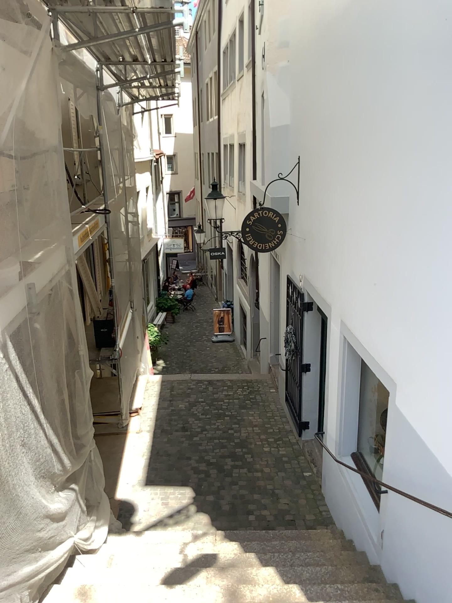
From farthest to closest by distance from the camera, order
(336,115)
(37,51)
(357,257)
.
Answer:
(336,115), (357,257), (37,51)

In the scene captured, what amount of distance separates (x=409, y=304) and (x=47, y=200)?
2.48m

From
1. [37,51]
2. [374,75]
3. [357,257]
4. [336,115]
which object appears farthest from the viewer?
[336,115]

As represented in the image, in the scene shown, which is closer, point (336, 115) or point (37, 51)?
point (37, 51)

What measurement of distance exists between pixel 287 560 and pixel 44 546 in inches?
77.3

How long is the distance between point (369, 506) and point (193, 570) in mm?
1458

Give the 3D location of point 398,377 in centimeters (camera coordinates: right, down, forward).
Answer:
(111, 50, 325)

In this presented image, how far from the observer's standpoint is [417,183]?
2879mm

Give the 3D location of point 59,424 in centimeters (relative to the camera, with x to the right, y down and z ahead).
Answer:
(-116, 85, 344)

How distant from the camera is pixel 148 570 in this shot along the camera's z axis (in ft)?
12.3

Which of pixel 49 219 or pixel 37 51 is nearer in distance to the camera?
pixel 37 51

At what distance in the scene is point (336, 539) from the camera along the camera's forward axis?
4.64 metres

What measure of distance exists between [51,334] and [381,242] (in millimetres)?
2369

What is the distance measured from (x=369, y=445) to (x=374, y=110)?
277 cm

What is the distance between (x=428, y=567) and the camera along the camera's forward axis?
2887 mm

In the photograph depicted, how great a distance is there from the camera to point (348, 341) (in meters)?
4.52

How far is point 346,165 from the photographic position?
419cm

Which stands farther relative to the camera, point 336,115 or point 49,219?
point 336,115

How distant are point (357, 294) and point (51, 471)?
2.59 m

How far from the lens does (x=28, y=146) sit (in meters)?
2.95

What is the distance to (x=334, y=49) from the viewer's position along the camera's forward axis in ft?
14.3

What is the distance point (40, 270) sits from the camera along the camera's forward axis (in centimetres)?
324

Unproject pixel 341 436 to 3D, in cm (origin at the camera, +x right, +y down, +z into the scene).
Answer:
(112, 133, 491)
